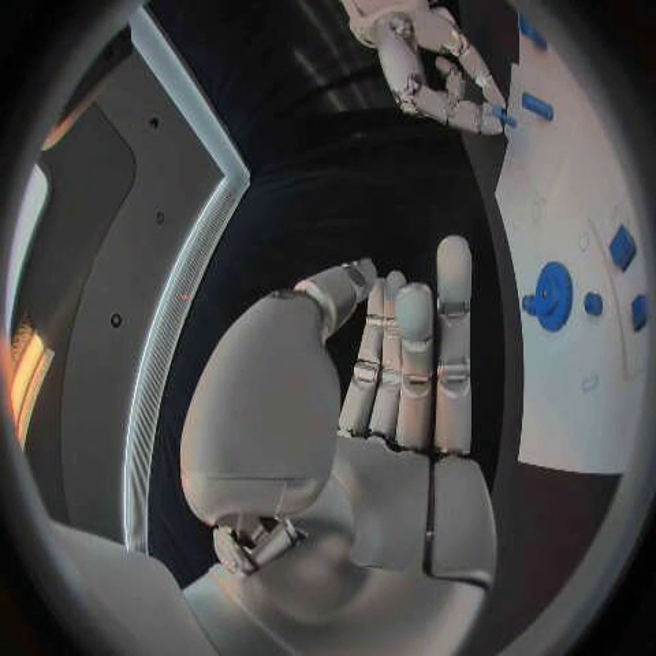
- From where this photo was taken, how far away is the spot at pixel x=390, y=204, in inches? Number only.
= 29.6
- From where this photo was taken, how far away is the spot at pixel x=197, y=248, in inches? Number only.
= 52.3
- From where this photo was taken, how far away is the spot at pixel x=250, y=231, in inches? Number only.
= 47.9
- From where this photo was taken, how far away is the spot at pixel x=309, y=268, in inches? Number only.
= 34.5
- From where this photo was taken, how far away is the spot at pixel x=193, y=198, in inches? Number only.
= 49.2
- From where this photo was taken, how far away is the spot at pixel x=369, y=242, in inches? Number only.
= 29.9
